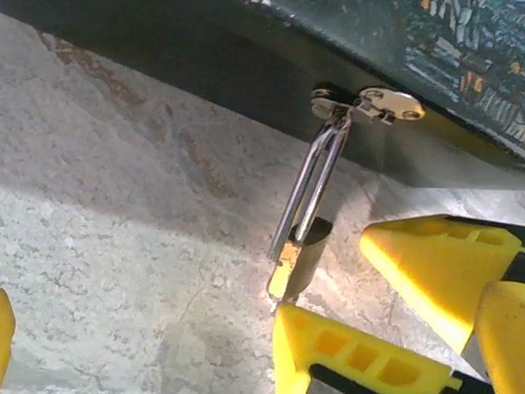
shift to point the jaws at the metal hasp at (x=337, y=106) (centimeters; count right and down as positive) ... (3.0, -1.6)
